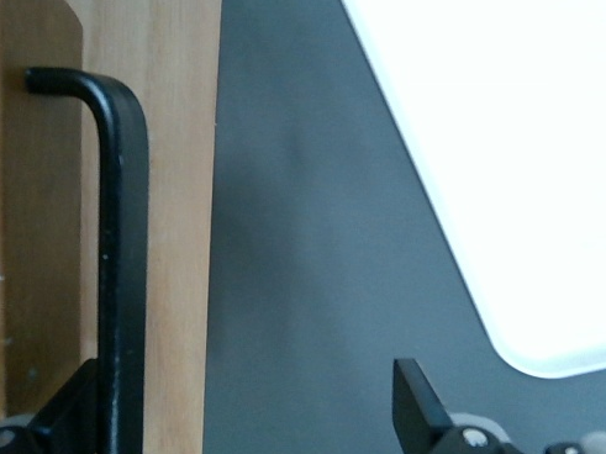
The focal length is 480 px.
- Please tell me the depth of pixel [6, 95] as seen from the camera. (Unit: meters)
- 0.124 m
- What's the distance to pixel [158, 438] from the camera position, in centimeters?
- 19.2 cm
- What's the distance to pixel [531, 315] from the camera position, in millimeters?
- 349 mm
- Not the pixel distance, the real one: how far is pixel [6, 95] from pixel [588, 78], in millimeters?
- 333 mm
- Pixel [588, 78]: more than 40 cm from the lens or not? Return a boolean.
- False
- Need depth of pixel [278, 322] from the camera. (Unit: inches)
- 16.6 in
